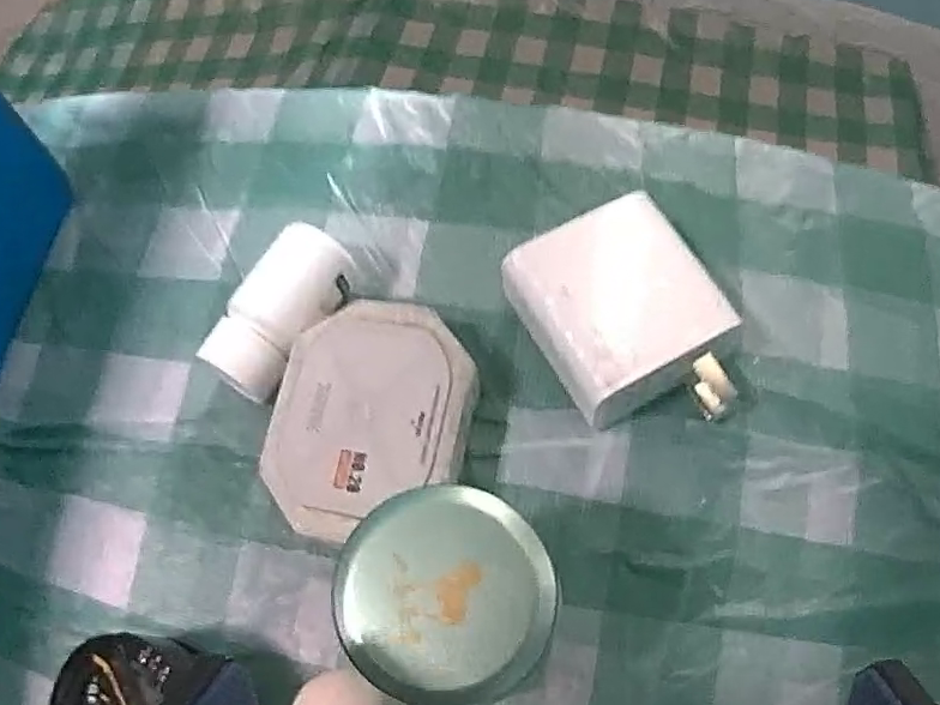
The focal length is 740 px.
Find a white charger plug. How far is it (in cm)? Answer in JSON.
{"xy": [624, 311], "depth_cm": 19.3}
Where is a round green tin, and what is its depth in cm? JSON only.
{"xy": [450, 595], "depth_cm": 13.7}
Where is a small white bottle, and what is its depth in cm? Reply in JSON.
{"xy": [275, 302], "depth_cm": 19.8}
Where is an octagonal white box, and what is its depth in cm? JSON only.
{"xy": [368, 416], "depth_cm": 19.1}
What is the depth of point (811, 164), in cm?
23.7
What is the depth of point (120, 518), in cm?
20.4
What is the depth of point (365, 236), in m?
0.230
